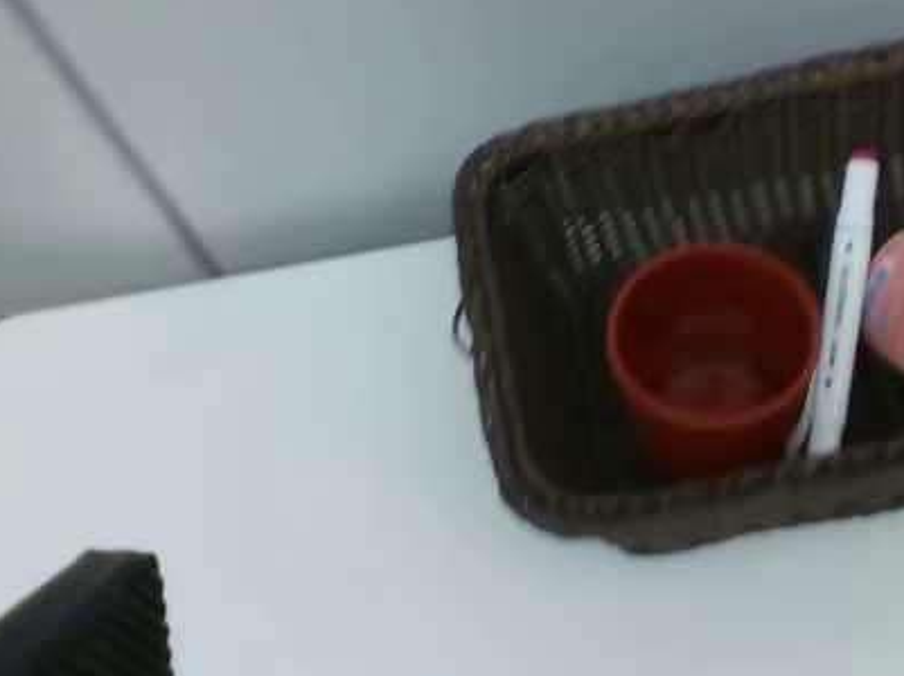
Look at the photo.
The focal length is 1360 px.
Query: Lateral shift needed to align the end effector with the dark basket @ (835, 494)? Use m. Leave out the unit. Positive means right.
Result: +0.091
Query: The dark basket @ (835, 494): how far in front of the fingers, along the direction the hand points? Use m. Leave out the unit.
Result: 0.315
